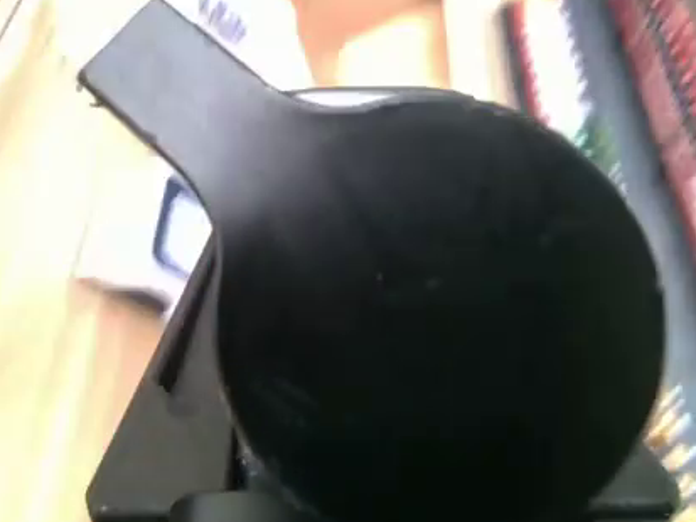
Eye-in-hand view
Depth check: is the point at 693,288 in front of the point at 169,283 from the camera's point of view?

No

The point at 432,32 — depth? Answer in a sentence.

From where the picture was taken, the point at 432,32 is about 87.1 cm away.

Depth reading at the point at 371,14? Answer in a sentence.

The photo places the point at 371,14 at a depth of 91.9 cm.

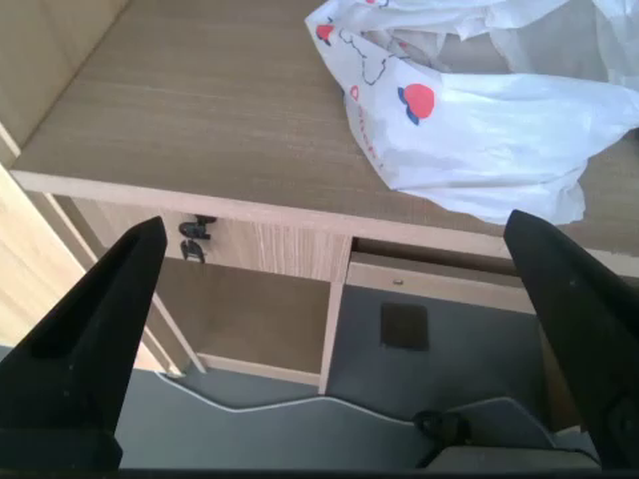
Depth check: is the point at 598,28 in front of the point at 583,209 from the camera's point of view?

No

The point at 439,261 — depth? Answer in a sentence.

From where the picture was taken, the point at 439,261 is about 47.4 cm away.

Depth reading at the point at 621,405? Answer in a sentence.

The photo places the point at 621,405 at a depth of 8.4 cm.

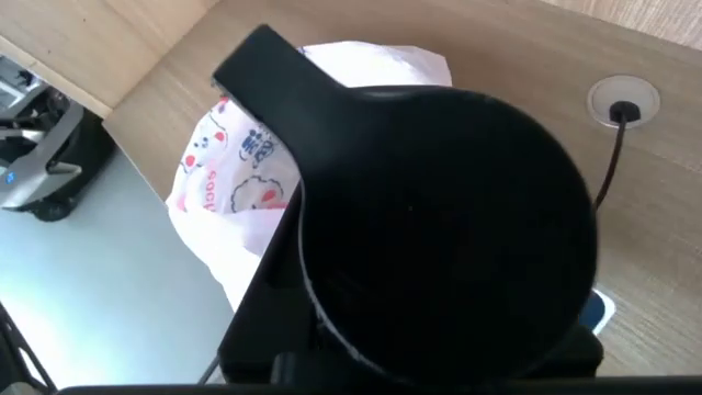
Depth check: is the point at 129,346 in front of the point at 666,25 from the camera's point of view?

No

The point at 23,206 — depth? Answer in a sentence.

From where the picture was taken, the point at 23,206 is about 145.2 cm away.

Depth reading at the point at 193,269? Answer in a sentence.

The photo places the point at 193,269 at a depth of 130.2 cm.

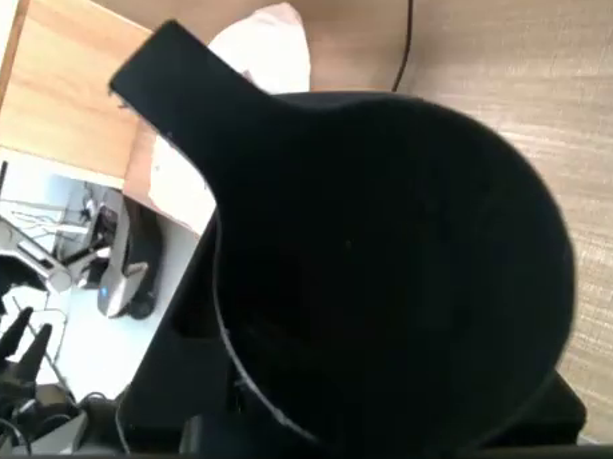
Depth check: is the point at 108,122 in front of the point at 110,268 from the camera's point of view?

Yes

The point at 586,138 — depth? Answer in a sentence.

From where the picture was taken, the point at 586,138 is about 34.7 cm away.

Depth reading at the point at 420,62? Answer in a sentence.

The photo places the point at 420,62 at a depth of 46.1 cm.

